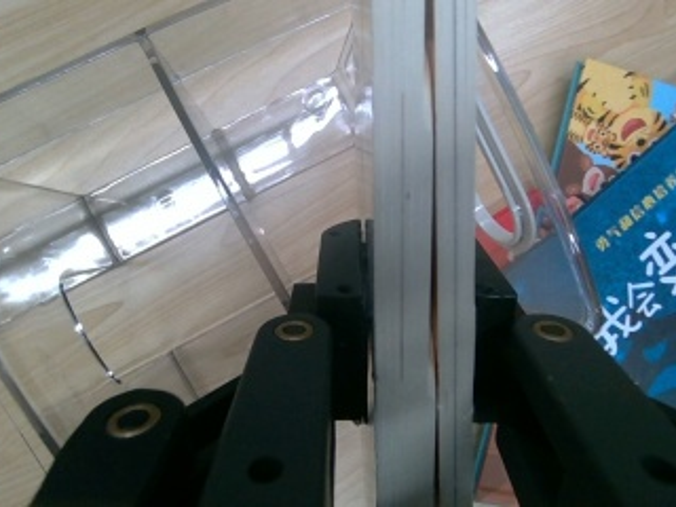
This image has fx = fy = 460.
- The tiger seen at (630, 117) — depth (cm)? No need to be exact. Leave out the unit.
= 26
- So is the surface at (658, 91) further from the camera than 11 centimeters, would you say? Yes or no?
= yes
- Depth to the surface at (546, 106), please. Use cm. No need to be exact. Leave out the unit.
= 28
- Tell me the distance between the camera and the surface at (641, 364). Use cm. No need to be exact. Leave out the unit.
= 26
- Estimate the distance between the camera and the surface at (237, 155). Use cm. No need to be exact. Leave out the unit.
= 26
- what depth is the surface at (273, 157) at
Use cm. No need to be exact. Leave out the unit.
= 26
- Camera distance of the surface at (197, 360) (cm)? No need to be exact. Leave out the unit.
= 26
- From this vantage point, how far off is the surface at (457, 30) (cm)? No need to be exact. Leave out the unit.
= 7
